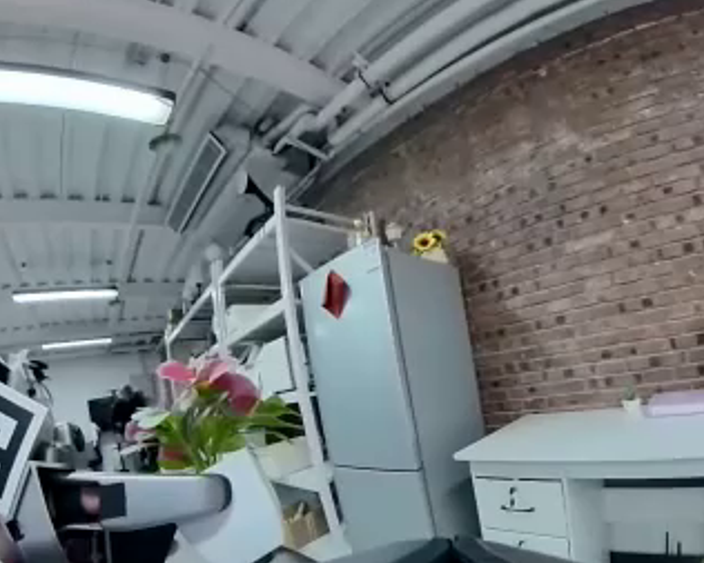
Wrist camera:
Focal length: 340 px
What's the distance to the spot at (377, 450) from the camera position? 1.174 m
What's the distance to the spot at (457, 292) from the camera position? 1.558 m
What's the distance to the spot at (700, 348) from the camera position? 0.774 m
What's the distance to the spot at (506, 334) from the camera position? 1.428 m
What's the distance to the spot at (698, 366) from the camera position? 0.767 m
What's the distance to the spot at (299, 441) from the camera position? 1.692 m
